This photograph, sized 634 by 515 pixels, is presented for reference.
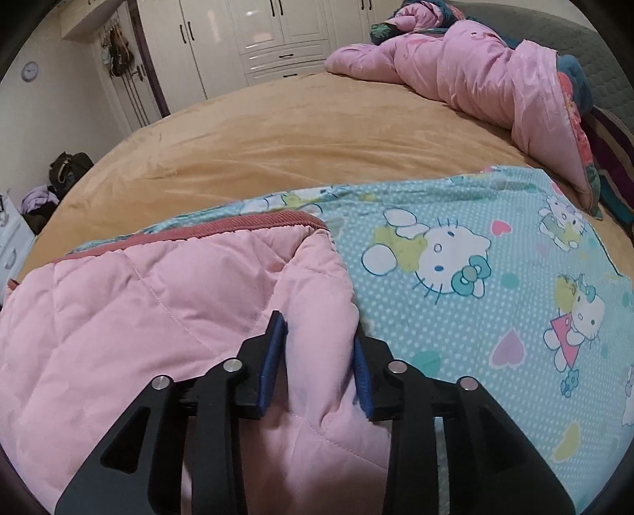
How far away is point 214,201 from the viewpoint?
0.932 ft

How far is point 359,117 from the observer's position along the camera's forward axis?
0.452m

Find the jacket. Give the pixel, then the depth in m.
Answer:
(159, 296), 0.158 m

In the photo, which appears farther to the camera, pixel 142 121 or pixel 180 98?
pixel 142 121

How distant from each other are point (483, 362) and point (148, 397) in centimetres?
18.5

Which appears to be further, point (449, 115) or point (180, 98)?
point (180, 98)

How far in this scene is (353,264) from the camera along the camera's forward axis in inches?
7.69

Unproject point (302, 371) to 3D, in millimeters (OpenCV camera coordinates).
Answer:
(-6, 48, 99)

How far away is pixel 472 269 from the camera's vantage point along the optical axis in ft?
0.574

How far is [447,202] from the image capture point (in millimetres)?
231

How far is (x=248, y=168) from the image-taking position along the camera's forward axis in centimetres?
33.0

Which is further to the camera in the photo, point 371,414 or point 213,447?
point 371,414

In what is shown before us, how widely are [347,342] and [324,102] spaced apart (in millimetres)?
667

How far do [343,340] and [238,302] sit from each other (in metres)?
0.077

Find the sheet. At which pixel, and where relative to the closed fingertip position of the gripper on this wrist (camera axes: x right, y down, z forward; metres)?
(495, 277), offset (0.153, -0.022, 0.036)

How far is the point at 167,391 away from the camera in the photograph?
6.0cm

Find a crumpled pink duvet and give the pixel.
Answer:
(476, 79)

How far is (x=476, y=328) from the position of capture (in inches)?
5.66

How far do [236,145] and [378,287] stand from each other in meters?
0.391

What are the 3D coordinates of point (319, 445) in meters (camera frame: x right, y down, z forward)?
(0.002, 0.074, 0.077)
